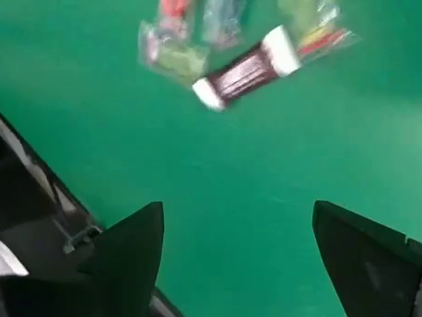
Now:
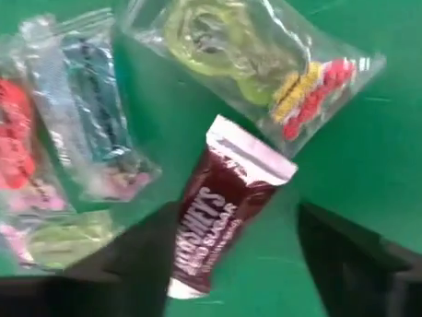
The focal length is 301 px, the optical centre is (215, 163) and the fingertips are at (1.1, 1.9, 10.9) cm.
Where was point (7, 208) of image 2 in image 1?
[159, 24]
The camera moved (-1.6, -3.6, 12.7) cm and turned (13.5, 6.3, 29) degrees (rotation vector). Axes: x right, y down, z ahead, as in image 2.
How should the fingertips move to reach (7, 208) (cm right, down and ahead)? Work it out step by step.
In image 1: (159, 24)
Lens distortion: small
With the camera's turn undone = (159, 24) rotated by (-13.5, -6.3, -29) degrees = (88, 147)
Parallax in x = 88 - 7 = 81 px
Pixels from centre = 88 - 215 = -127 px
Depth = (focal length · move right - pixels from centre · move ahead) / parallax = (301 · (-1.6) - (-127) · 12.7) / 81 = (-481.6 - (-1612.9)) / 81 = 1131.3 / 81 = 14.0 cm
Right of the camera = (x - centre x) · depth / focal length = (7 - 215) · 14.0 / 301 = -9.7 cm
Down from the camera = (y - centre y) · depth / focal length = (208 - 163) · 14.0 / 301 = 2.1 cm
Offset = (right, down, depth) - fingertips = (-9.7, 2.1, 14.0) - (1.1, 1.9, 10.9) = (-10.8, 0.2, 3.1) cm
Between the fingers? no
